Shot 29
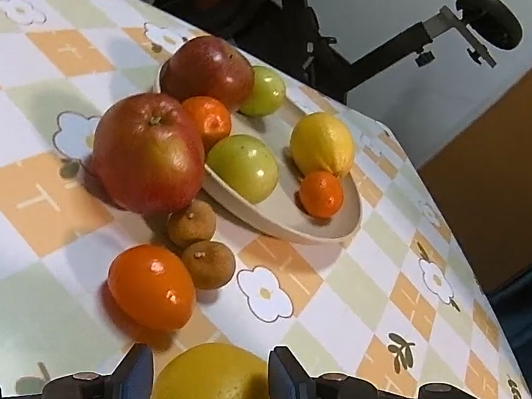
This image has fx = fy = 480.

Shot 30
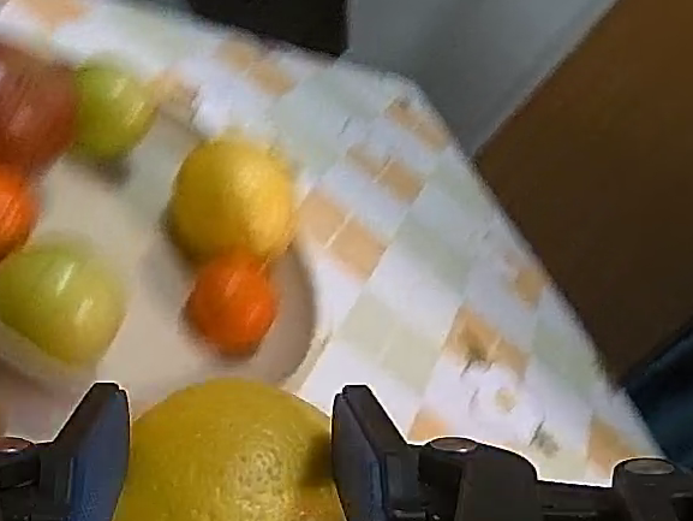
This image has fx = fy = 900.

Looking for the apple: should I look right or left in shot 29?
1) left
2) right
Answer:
1)
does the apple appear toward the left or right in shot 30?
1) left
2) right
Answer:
1)
